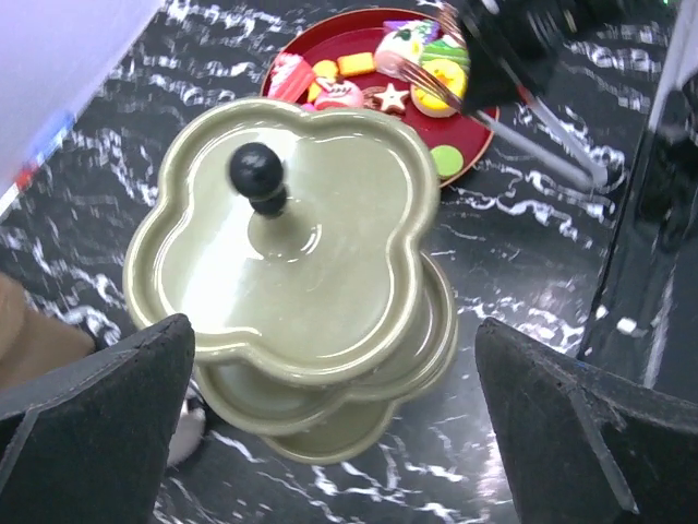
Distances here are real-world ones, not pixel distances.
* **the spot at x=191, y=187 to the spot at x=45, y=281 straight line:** 14.6 inches.
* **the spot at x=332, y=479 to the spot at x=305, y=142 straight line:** 13.0 inches.
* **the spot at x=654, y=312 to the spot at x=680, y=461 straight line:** 20.9 inches.
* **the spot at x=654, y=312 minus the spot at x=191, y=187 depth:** 7.8 inches.
